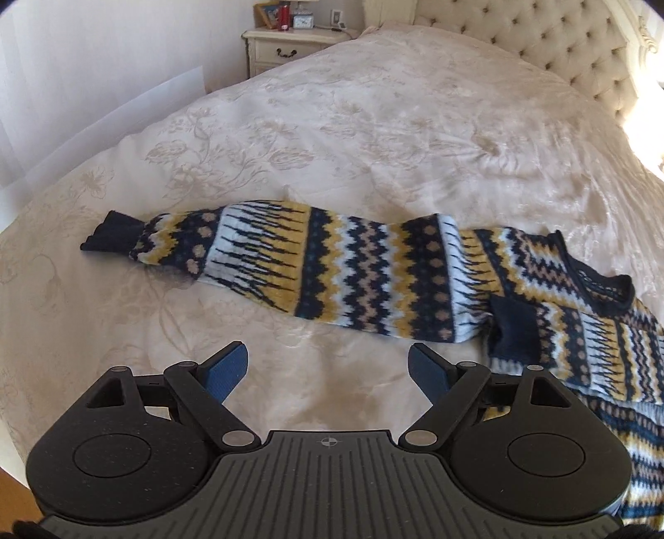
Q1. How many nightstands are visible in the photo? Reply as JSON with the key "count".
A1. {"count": 1}

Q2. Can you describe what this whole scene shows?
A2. A patterned knit sweater in navy, yellow and white lies on a bed with a pale floral cover, with one sleeve stretched out to the left. Behind it are a tufted headboard and a cream nightstand holding a few small items. A dark gripper with blue-tipped parts fills the bottom of the view.

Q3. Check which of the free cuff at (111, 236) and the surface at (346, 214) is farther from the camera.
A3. surface at (346, 214)

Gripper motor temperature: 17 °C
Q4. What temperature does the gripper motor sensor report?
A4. 17 °C

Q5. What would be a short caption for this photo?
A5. Robot gripper facing a bedroom laundry task

